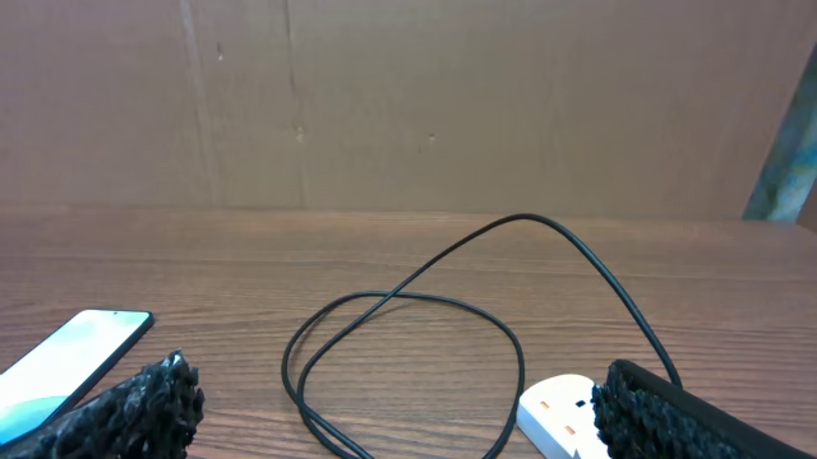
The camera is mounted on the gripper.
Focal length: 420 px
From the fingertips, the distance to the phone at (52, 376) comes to 0.37 m.
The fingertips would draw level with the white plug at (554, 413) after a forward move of 0.13 m.
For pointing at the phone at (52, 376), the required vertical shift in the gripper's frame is down.
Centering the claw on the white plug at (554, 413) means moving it 0.10 m right and 0.16 m down.
